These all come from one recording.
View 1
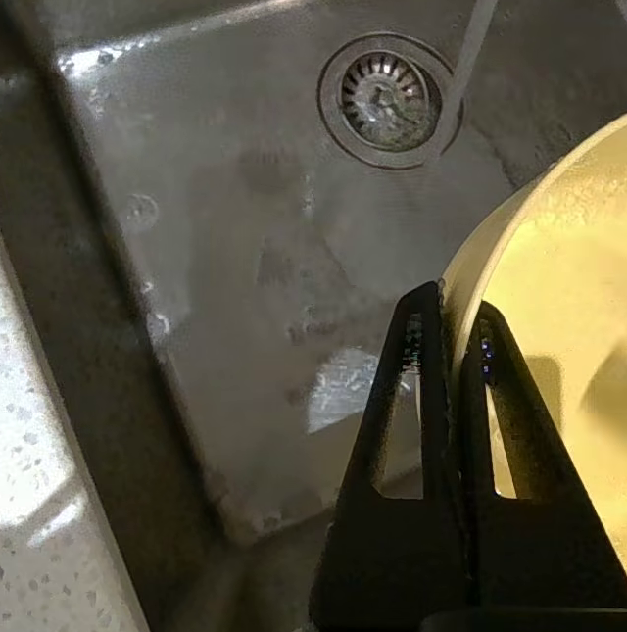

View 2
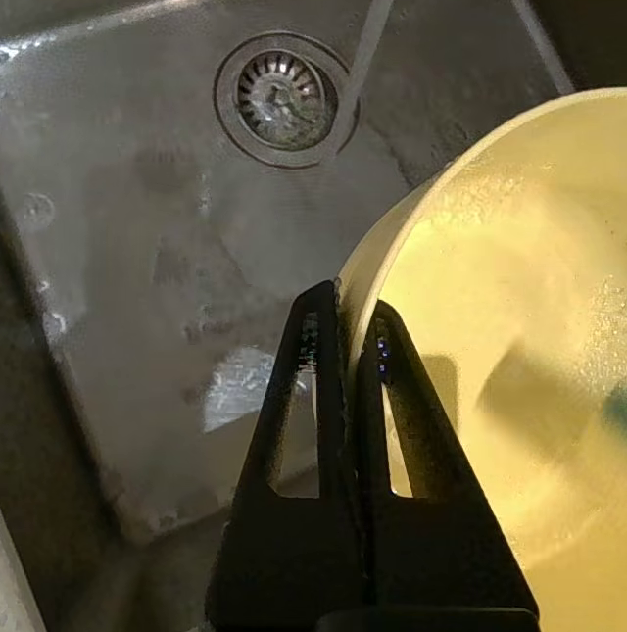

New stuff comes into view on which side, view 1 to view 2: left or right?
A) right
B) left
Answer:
A
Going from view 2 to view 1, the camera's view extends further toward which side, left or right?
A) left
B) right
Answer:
A
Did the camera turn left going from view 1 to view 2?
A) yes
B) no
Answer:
B
